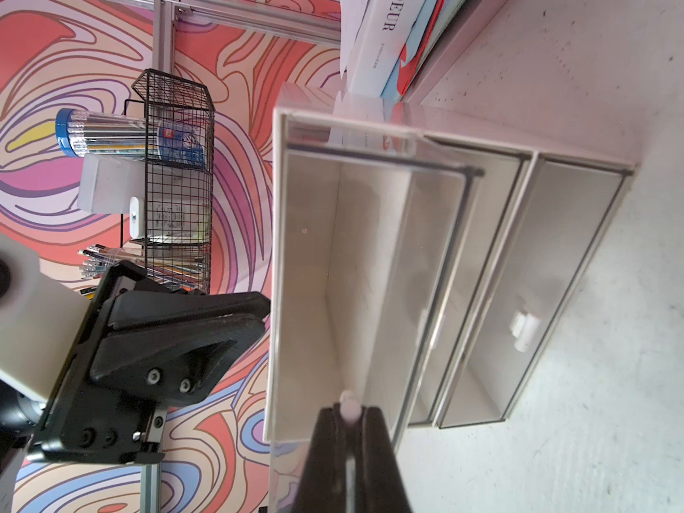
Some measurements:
* **nearer the camera, the point at (409, 88) or the point at (596, 302):** The point at (596, 302).
* **the point at (254, 141)–the point at (596, 302) distance:** 643 mm.
* **nearest to cam (the point at (674, 307)|the point at (14, 181)):** The point at (674, 307).
* **the point at (100, 71) depth from viewpoint:** 599 mm.
* **estimated depth of the point at (254, 141):** 657 mm.
